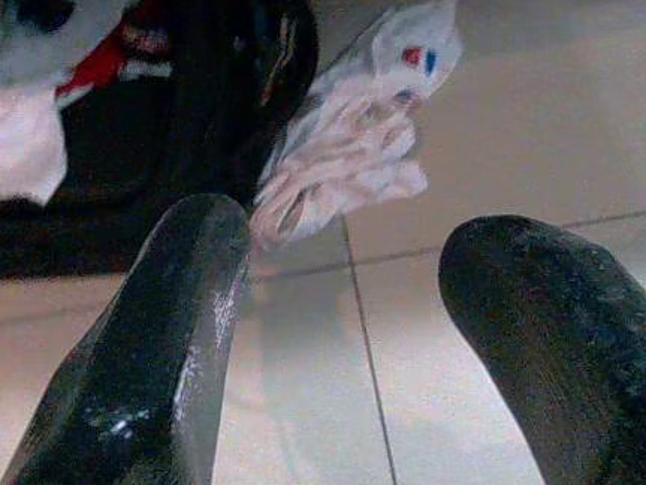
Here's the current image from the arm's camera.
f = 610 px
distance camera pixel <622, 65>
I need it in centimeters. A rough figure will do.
83 centimeters
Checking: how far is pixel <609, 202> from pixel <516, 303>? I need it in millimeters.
753 millimeters
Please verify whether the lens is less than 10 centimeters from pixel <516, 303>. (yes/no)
yes
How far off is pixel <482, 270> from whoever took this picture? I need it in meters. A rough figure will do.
0.09 meters
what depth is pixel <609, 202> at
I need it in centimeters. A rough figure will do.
75 centimeters
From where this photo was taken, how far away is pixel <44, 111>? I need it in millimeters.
577 millimeters
